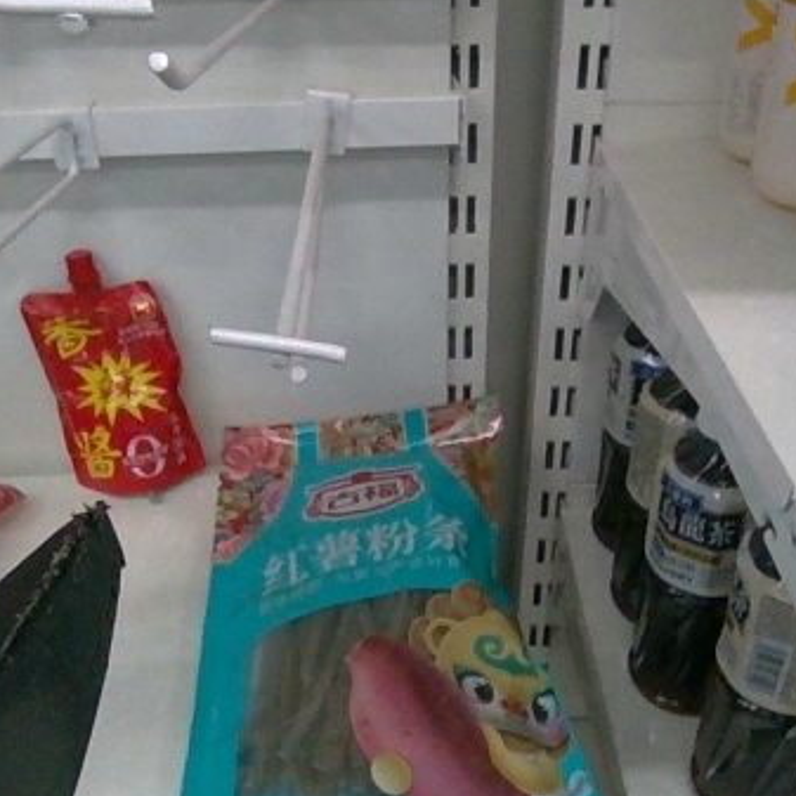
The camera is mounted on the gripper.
(1) how to center the jaws on the teal noodle packet at [381, 733]? left or right, up or down, how much
I need it in cm. Just the number. Positive means right and up.
Solution: -2.4, -31.4
